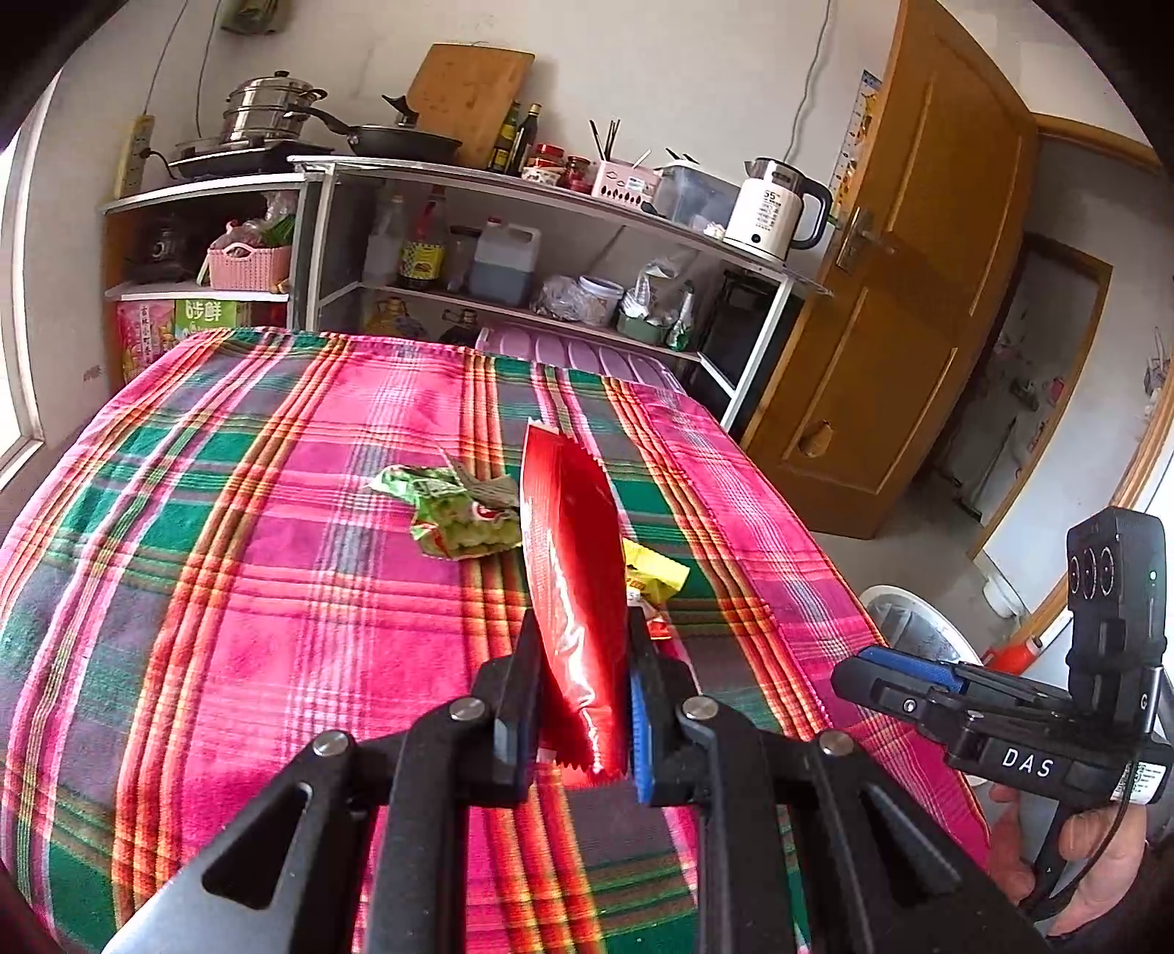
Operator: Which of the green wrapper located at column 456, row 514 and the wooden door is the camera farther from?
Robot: the wooden door
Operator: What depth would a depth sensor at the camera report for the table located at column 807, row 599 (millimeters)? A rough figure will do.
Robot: 273 millimeters
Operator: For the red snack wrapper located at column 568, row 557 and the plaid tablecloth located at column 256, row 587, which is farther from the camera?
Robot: the plaid tablecloth
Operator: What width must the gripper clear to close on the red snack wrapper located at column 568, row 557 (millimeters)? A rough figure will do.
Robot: 22 millimeters
